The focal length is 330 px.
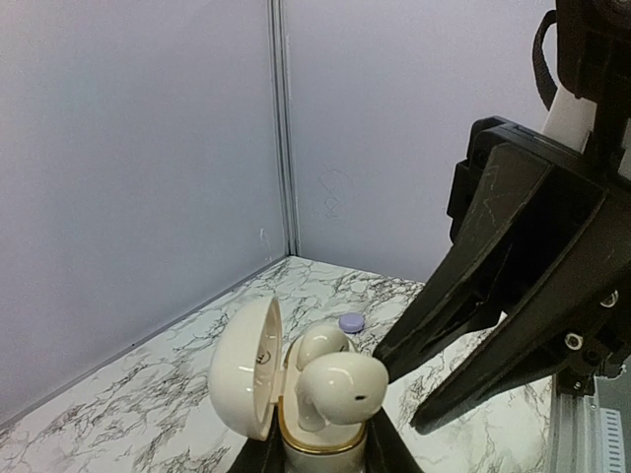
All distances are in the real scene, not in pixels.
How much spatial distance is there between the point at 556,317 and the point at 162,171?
690 millimetres

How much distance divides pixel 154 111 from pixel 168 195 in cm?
17.6

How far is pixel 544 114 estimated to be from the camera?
53.6 cm

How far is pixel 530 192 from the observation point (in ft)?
0.267

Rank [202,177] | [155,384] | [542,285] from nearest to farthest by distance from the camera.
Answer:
1. [542,285]
2. [155,384]
3. [202,177]

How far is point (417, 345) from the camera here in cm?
7.6

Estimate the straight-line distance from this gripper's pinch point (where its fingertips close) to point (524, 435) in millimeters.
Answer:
418

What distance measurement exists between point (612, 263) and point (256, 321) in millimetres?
93

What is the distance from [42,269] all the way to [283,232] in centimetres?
66.8

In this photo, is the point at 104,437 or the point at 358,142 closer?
the point at 104,437

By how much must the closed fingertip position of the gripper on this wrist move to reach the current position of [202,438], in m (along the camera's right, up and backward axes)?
(-0.165, -0.215, -0.292)

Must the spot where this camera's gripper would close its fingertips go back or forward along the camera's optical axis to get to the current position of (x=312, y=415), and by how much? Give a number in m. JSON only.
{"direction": "back", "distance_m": 0.022}

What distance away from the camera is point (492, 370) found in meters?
0.061

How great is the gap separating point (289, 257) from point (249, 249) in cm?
12.6

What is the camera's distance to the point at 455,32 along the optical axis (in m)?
0.571

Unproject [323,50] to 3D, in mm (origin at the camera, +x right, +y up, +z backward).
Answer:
(6, 491, -754)

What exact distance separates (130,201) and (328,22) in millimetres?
632

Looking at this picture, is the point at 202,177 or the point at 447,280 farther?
the point at 202,177

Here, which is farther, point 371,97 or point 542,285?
point 371,97

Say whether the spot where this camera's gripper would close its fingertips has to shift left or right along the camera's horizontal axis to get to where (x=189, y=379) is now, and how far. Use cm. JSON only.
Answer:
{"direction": "left", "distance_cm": 22.1}

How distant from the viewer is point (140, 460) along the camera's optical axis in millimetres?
336

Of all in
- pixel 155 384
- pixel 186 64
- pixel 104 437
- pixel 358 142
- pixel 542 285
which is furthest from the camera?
pixel 358 142

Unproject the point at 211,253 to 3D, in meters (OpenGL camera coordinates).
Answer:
(-0.262, -0.025, -0.763)

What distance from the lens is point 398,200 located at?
0.790 m

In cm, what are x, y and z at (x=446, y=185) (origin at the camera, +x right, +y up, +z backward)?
(28.1, 12.9, -70.9)

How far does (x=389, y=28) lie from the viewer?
0.644 meters

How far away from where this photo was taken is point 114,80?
482 mm
